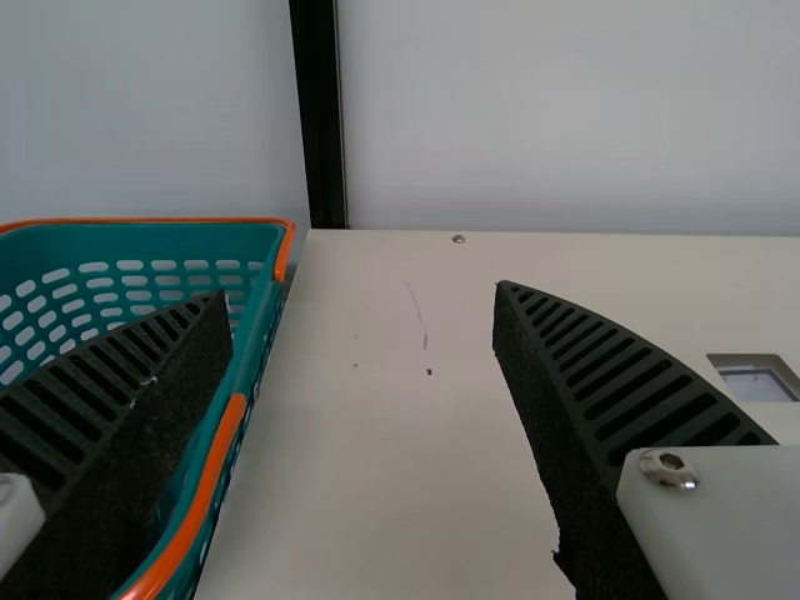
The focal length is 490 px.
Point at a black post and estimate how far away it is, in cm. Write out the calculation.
Location: (323, 125)
Edge pixels: (300, 115), (341, 112)
Size in the image = √((341 - 300)² + (115 - 112)²) = 41 px
True size ≈ 4.2 cm
Depth = focal length × true size / size in the image = 490 × 4.2 / 41 = 50.2 cm
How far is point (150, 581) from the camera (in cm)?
21.0
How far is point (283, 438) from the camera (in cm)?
34.9
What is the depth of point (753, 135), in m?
0.541
